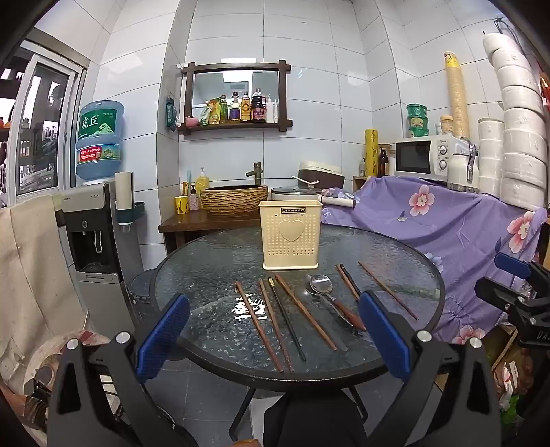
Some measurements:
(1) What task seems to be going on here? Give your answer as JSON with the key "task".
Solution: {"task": "probably picking up the utensils scattered on the table and putting them in the holder"}
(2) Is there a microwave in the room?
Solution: Yes, there is a white microwave on the right side of the room.
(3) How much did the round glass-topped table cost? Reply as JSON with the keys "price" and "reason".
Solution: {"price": null, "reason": "The photo doesn't show what the table cost, so I can't tell."}
(4) Not the pixel distance, the real one: how far is the chopsticks near column 274, row 320 from the cream holder near column 290, row 235?
Solution: It comes to 21.6 cm.
(5) What is the distance between the camera and the point at column 257, row 101?
Solution: Approximately 118.6 cm.
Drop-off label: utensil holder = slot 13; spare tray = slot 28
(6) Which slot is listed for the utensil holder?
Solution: Slot 13
